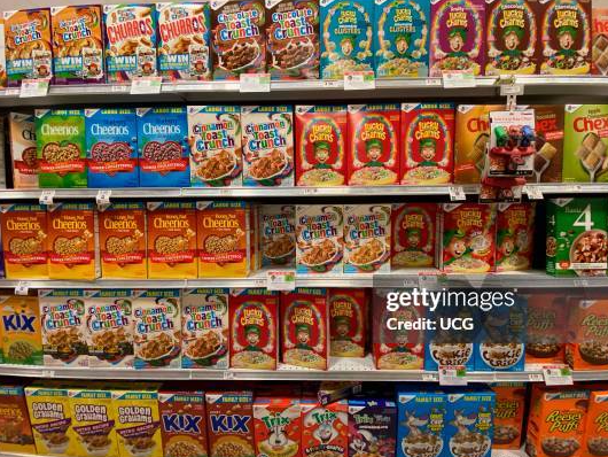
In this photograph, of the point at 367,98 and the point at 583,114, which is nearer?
the point at 583,114

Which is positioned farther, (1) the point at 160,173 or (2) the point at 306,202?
(2) the point at 306,202

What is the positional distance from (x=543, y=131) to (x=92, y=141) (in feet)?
7.16

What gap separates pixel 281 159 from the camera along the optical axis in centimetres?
165

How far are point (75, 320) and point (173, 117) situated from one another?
1161 mm

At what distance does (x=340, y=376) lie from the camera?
1690 mm

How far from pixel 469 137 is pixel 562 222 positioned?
0.61 m

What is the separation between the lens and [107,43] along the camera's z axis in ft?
5.52

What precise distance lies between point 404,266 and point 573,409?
3.52ft

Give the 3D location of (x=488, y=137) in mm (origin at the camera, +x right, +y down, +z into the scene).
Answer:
(838, -416, 1536)

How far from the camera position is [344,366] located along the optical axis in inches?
68.5

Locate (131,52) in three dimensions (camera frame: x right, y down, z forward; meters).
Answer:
(-0.84, -0.86, 1.67)

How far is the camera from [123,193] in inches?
65.6

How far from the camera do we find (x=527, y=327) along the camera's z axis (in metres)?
1.73

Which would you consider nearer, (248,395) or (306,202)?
(248,395)

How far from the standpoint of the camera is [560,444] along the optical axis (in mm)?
1706

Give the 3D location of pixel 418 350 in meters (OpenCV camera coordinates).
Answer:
(0.57, 0.60, 1.70)

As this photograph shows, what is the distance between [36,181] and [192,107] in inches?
38.2

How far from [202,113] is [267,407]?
148 cm

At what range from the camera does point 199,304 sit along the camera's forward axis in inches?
69.3

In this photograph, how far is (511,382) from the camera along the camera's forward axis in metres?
1.79
